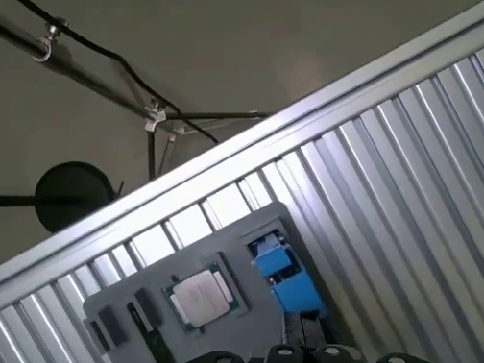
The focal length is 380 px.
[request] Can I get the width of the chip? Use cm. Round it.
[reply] roughly 5 centimetres
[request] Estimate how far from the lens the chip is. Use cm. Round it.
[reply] roughly 33 centimetres
